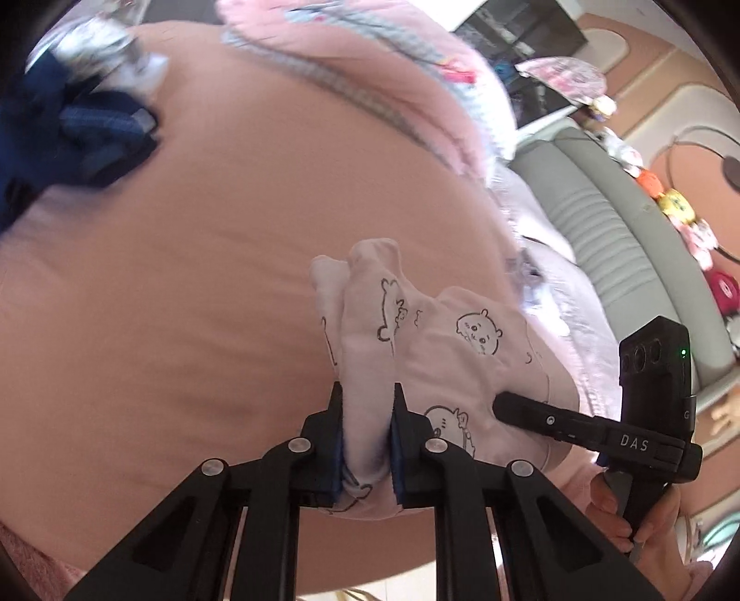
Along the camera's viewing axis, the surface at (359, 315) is 114 mm out.
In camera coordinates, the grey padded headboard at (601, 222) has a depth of 797 mm.
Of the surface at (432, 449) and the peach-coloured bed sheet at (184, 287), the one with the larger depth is the peach-coloured bed sheet at (184, 287).
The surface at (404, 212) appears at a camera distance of 366 mm.
